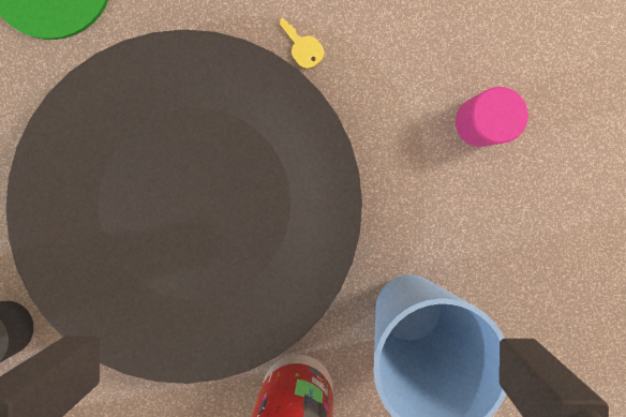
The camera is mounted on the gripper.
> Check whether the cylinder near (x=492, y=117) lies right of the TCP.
Yes.
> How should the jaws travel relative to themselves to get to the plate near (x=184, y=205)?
11.1 cm to the left, 2.1 cm up, 21.0 cm forward.
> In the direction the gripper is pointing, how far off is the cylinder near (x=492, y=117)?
17.7 cm.
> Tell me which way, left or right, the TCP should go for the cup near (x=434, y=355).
Right.
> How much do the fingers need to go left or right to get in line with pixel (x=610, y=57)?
23.3 cm to the right.
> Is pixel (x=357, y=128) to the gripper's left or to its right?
Right.
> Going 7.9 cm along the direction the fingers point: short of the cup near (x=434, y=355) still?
Yes.
